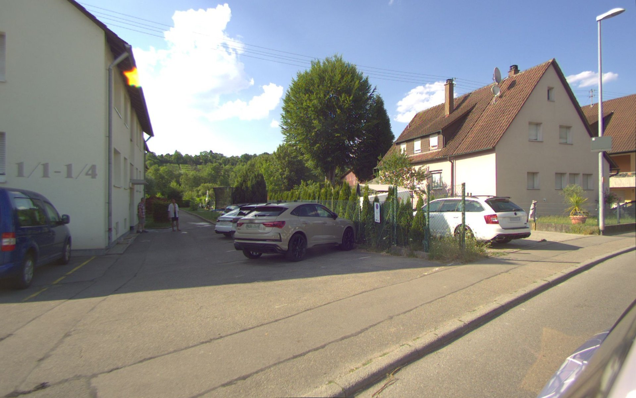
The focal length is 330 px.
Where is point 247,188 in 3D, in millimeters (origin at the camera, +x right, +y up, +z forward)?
(-4337, 434, 21524)

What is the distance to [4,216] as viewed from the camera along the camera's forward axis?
5.63 metres

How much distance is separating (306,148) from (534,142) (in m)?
23.2

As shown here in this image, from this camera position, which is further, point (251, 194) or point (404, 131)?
point (404, 131)

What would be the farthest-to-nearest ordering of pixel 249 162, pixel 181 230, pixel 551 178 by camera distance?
pixel 249 162 → pixel 551 178 → pixel 181 230

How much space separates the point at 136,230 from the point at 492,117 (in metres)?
21.7

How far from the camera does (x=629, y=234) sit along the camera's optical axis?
12.5 metres

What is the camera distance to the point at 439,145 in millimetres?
23518

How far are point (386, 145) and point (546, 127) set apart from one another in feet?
77.1

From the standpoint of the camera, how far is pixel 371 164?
43.4 metres

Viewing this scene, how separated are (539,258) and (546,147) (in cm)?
1559

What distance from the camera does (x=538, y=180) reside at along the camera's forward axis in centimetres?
1985

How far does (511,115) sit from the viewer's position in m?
19.2

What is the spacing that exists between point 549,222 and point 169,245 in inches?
633

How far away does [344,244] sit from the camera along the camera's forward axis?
1057 cm

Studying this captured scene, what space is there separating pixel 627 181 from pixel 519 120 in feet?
56.6

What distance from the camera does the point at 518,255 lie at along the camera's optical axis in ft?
25.8

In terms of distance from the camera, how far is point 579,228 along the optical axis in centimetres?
1311

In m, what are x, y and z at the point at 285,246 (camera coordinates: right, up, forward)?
(-0.71, -1.22, 8.20)

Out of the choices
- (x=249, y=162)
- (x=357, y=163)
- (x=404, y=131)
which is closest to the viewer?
(x=404, y=131)

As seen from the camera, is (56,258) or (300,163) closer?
(56,258)

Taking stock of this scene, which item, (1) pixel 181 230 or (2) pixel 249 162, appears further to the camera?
(2) pixel 249 162

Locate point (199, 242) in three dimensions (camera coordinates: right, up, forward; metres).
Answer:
(-4.84, -1.91, 13.92)
